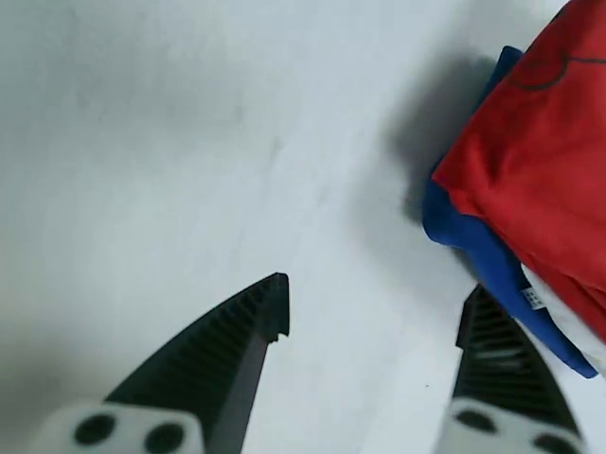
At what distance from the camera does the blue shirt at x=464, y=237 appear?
23.0 centimeters
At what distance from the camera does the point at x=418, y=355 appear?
25.8 centimeters
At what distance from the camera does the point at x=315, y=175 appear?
24.8 centimeters
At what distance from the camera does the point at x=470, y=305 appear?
11.3 centimeters
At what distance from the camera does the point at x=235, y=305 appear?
11.6 centimeters
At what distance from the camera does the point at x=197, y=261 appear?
24.0 centimeters
